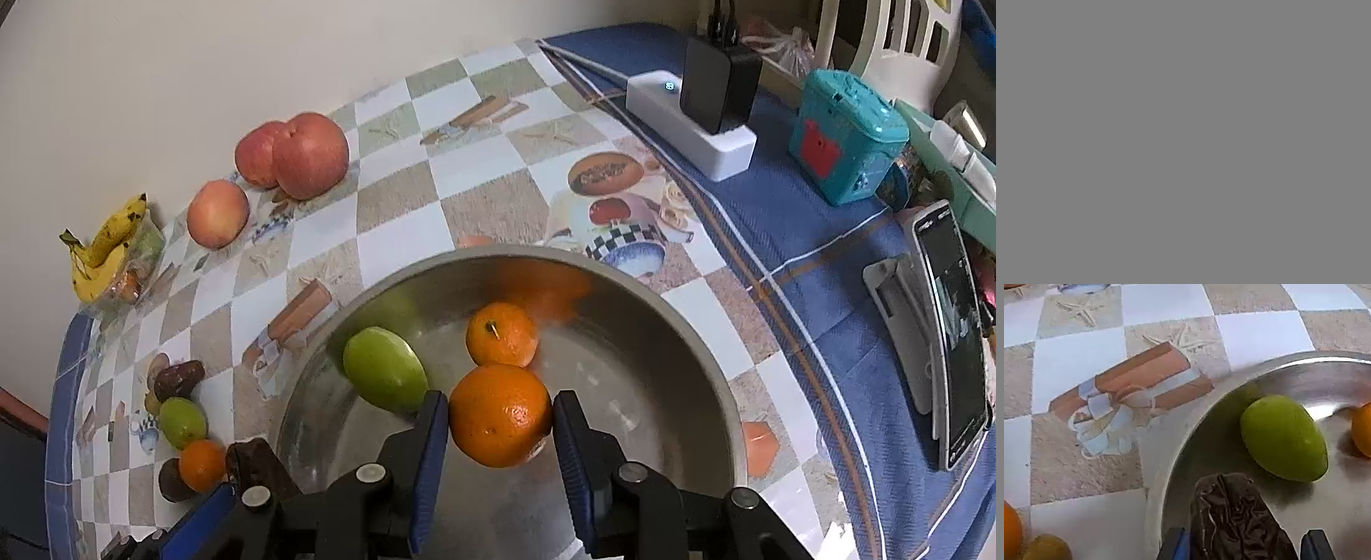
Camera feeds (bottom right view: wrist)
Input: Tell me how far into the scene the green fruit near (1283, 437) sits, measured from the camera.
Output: 19.1 cm
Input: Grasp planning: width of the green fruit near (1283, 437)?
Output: 3.7 cm
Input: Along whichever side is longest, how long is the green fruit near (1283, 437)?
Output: 5.3 cm
